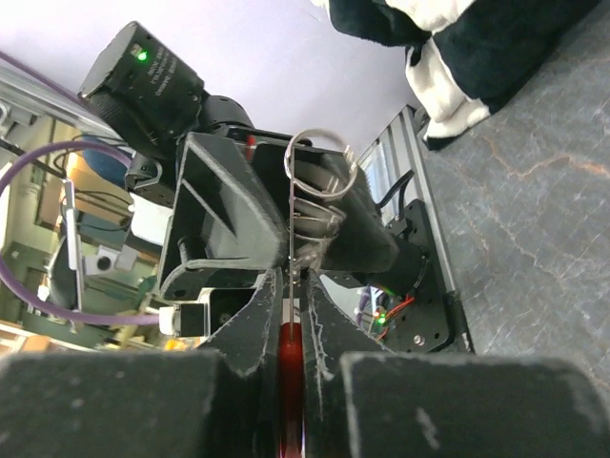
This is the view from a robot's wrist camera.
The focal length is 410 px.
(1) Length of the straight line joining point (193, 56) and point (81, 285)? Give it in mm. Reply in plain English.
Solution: The distance separating point (193, 56) and point (81, 285) is roughly 366mm.
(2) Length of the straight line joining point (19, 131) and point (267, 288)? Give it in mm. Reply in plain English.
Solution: The distance separating point (19, 131) and point (267, 288) is roughly 762mm.
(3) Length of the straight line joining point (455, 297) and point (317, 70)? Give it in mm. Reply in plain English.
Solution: The distance separating point (455, 297) and point (317, 70) is roughly 400mm.
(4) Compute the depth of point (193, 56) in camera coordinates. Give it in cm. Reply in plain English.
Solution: The estimated depth of point (193, 56) from the camera is 61.8cm.
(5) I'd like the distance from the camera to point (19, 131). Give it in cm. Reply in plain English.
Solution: Seen from the camera, point (19, 131) lies at a depth of 68.7cm.
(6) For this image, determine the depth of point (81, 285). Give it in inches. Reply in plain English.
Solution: Point (81, 285) has a depth from the camera of 20.0in.
